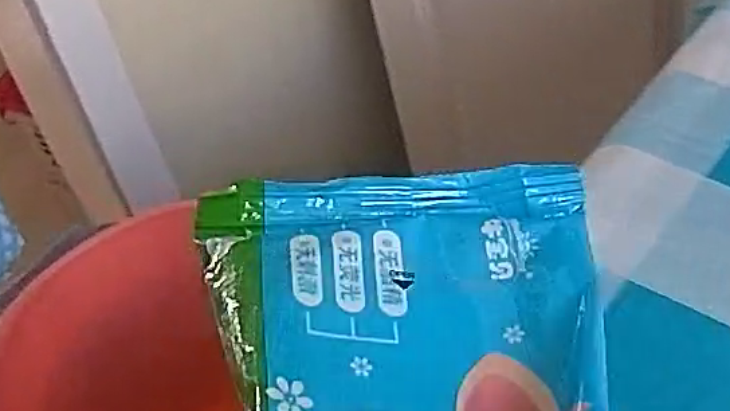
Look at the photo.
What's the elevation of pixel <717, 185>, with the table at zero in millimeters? 0
